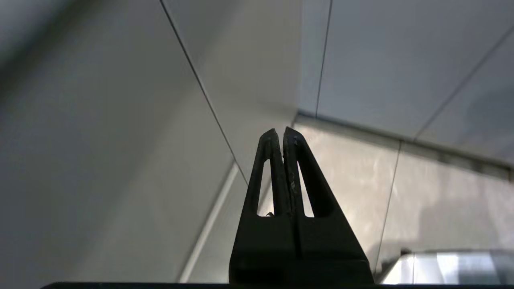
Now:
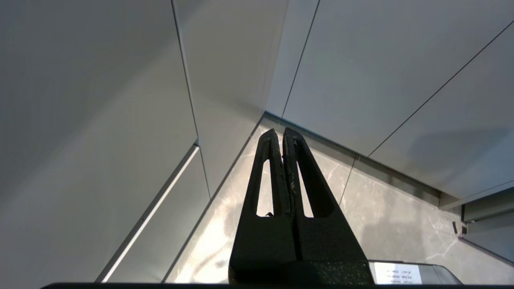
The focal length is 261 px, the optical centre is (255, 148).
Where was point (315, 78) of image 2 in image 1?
[343, 70]
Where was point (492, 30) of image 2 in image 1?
out of view
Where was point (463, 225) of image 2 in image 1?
out of view
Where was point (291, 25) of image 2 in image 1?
[309, 23]
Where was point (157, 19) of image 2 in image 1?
[178, 71]
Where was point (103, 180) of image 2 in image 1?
[157, 216]
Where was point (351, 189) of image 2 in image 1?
[402, 176]
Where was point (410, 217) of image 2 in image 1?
[475, 197]
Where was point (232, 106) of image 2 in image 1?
[262, 117]
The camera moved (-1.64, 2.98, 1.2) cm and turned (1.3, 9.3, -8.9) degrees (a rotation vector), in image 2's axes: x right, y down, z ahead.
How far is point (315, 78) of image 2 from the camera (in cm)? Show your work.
In image 1: (343, 70)
Lens distortion: small
Without the rotation = (343, 70) rotated by (-1.3, -9.3, 8.9) degrees = (308, 90)
Parallax in y = 90 − 78 = 12 px
Pixels from centre = 90 − 148 = -58 px
Depth = (focal length × move down − pixels from centre × move ahead) ÷ parallax = (261 × 2.98 − (-58) × 1.2) ÷ 12 = (777.78 − (-69.6)) ÷ 12 = 847.38 ÷ 12 = 70.6 cm
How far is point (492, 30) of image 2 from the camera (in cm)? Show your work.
In image 1: out of view, so can't triangulate
Depth by eye ≈ 44.7 cm
